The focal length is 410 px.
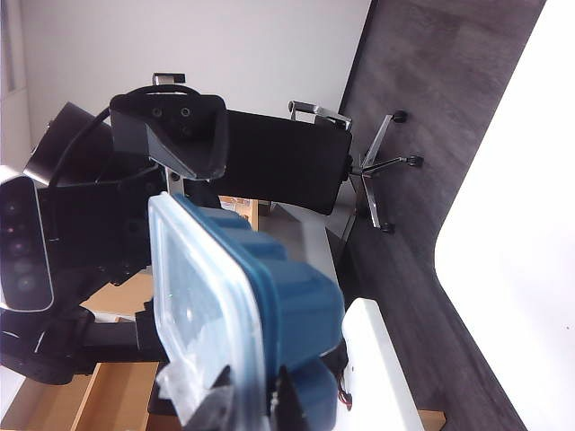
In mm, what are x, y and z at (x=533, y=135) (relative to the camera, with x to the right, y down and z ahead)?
(227, -75, 387)

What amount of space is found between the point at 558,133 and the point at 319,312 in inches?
13.32

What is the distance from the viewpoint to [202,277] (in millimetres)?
120

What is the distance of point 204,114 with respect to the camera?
23.0 centimetres

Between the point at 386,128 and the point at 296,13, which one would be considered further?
the point at 296,13

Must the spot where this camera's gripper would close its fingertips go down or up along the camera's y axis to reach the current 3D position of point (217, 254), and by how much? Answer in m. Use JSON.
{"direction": "up", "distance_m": 0.025}

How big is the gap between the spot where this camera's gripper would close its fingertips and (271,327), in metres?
0.01

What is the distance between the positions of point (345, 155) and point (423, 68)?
0.62 metres

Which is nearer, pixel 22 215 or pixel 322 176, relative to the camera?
pixel 22 215

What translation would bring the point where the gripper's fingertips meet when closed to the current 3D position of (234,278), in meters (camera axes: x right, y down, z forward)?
(-0.006, -0.020, 0.010)

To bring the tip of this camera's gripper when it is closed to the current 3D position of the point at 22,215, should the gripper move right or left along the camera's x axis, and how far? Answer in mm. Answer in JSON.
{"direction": "left", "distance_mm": 130}

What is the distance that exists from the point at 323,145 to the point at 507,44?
0.93m

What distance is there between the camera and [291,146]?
83.10 inches

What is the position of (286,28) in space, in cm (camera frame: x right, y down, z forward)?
(-5.0, -143.4, 316.0)

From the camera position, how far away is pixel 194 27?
3061mm

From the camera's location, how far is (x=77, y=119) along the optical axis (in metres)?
0.27

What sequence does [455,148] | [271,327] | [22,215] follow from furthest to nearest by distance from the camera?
[455,148] → [22,215] → [271,327]

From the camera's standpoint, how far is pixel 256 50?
3229mm

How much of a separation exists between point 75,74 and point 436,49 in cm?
267.0

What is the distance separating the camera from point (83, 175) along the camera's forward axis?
0.28m

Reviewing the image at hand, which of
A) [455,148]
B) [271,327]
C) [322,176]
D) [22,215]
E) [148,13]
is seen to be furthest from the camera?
[148,13]

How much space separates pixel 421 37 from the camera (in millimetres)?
2305

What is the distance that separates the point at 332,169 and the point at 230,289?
2158mm

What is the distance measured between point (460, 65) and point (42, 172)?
76.02 inches

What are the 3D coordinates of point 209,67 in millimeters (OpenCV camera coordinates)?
(-658, -1163, 3253)

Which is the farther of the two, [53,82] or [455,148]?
[53,82]

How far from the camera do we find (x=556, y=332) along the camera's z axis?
0.32 meters
